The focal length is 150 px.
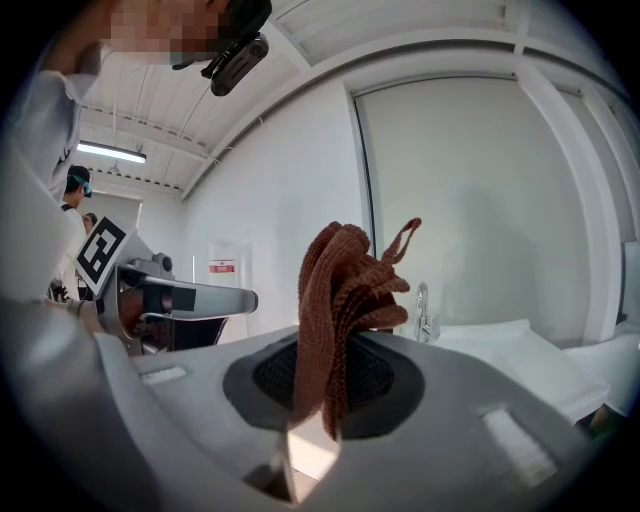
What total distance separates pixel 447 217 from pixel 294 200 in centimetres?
93.9

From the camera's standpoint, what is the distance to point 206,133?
4.881ft

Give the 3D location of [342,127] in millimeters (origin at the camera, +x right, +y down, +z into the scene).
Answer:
(142, -842, 844)

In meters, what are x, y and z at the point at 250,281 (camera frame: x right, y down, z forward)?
(-0.599, 0.251, 1.190)

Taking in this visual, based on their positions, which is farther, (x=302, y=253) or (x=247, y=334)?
(x=247, y=334)

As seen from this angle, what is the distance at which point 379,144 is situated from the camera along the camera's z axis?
0.866 m

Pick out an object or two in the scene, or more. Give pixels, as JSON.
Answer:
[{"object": "cloth", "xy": [340, 300]}]

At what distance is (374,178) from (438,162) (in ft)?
1.338

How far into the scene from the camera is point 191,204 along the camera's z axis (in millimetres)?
2635

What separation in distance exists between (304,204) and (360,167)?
1.369 ft

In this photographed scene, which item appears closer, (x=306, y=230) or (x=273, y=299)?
(x=306, y=230)

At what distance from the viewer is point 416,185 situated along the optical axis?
2.448ft

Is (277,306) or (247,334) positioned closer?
(277,306)

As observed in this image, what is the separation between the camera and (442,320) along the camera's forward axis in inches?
24.69

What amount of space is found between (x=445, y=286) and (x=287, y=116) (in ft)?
6.168

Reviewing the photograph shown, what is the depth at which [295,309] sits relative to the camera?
36.39 inches

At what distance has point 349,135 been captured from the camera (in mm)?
813

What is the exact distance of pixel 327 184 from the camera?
0.871 meters
